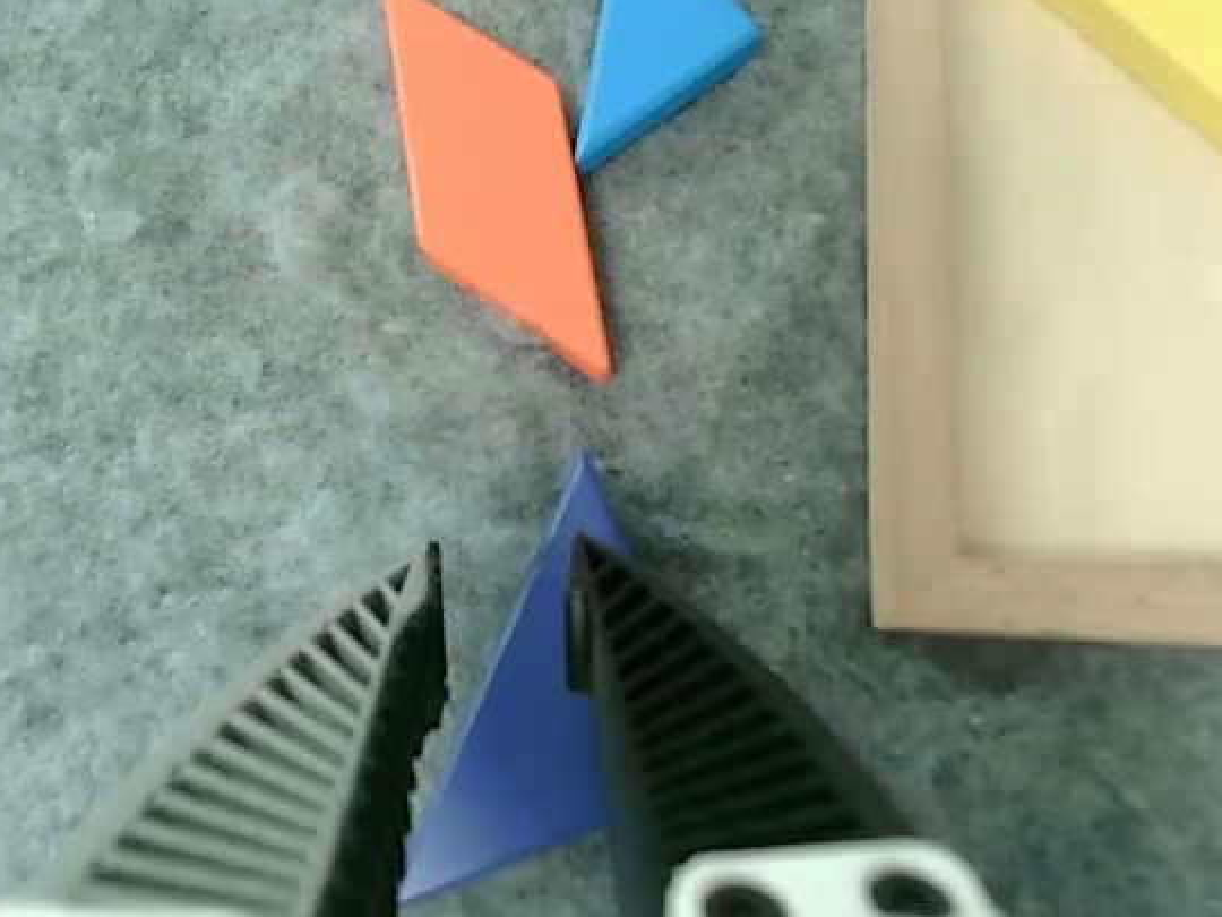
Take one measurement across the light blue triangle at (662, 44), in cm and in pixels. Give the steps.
Real size ≈ 2.4 cm
Opposite edges: (596, 33), (747, 60)
Size in pixels = sqrt((747 - 596)^2 + (60 - 33)^2) = 153 px
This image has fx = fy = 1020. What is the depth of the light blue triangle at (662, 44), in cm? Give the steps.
Distance from the camera = focal length * real size / size in pixels = 1020 * 2.4 / 153 = 16.0 cm
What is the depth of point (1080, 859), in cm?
13.5
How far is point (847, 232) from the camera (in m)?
0.156
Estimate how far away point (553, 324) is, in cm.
15.1
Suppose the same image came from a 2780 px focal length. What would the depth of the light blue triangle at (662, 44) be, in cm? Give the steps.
Distance from the camera = focal length * real size / size in pixels = 2780 * 2.4 / 153 = 43.6 cm
